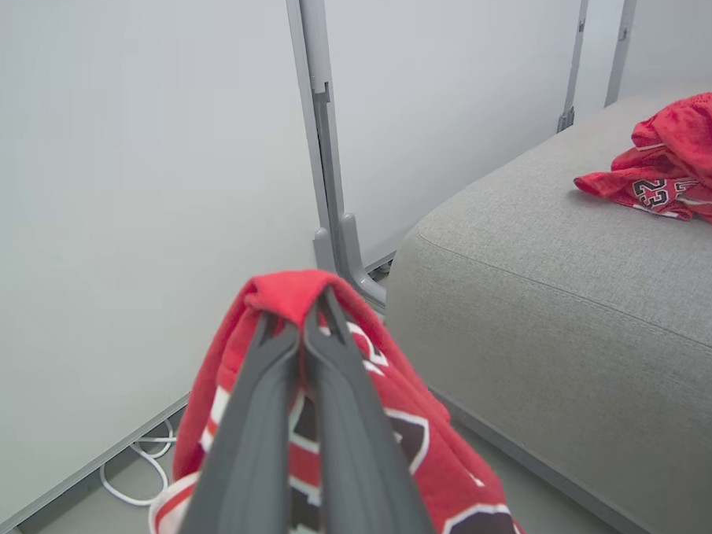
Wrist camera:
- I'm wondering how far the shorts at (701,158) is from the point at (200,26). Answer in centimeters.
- roughly 58.9 centimeters
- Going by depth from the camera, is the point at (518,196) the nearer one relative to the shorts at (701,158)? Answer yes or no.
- No
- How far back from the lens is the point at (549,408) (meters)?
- Close to 0.429 meters.
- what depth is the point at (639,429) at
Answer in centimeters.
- I'd say 36.6 centimeters.
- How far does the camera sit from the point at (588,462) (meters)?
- Depth: 0.421 meters.
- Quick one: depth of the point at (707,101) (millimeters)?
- Maybe 398 millimeters.
